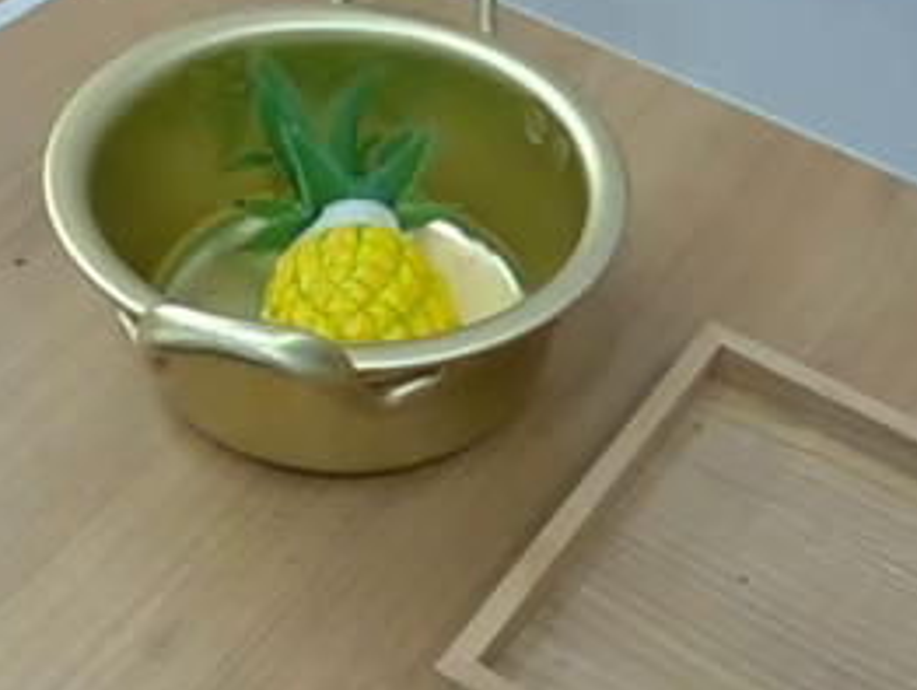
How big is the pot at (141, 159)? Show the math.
True span ≈ 16.0 cm
Opposite edges: (220, 15), (494, 426)
Apparent span = √((494 - 220)² + (426 - 15)²) = 494 px
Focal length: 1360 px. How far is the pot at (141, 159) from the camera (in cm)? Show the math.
Depth = focal length × true span / apparent span = 1360 × 16.0 / 494 = 44.0 cm
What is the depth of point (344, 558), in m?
0.39
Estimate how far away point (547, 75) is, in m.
0.43
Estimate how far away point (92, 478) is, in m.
0.40
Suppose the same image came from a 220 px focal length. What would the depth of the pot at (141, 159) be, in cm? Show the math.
Depth = focal length × true span / apparent span = 220 × 16.0 / 494 = 7.1 cm
